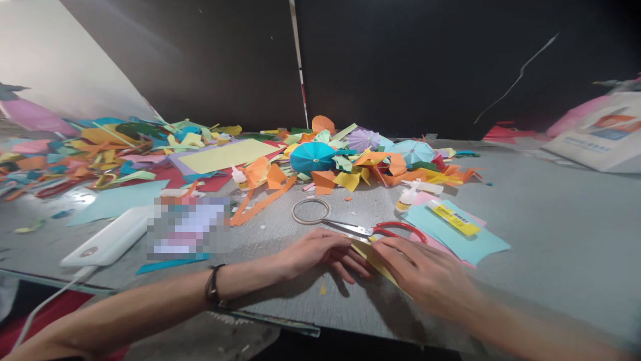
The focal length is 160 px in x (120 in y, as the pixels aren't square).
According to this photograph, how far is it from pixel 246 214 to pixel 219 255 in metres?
0.111

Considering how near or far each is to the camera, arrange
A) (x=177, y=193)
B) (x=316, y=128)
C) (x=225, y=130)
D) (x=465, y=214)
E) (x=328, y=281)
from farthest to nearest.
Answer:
(x=225, y=130), (x=316, y=128), (x=177, y=193), (x=465, y=214), (x=328, y=281)

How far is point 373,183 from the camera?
468 mm

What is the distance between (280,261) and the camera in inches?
8.89

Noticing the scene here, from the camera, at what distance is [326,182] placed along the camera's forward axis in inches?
17.63

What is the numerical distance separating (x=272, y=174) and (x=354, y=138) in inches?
12.55

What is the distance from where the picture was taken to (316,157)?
45.4 cm

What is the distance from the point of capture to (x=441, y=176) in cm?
44.2

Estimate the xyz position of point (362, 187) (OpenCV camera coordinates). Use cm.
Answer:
(12.0, 2.3, 45.7)

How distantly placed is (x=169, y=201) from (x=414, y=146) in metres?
0.723

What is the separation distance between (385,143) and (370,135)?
0.286ft

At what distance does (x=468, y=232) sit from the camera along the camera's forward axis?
0.314 meters

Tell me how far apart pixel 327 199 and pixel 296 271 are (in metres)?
0.219

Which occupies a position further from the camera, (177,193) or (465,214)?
(177,193)

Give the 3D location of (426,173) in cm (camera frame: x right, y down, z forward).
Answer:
(30.0, -2.9, 44.7)

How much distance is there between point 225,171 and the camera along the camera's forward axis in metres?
0.540

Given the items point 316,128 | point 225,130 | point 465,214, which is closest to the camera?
point 465,214

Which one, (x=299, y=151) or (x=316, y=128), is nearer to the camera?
(x=299, y=151)

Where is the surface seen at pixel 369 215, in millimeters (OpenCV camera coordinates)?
(112, 105, 368)

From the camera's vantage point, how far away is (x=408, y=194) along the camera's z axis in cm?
33.6

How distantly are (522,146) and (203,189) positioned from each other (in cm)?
122.8

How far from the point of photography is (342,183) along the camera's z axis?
443 mm
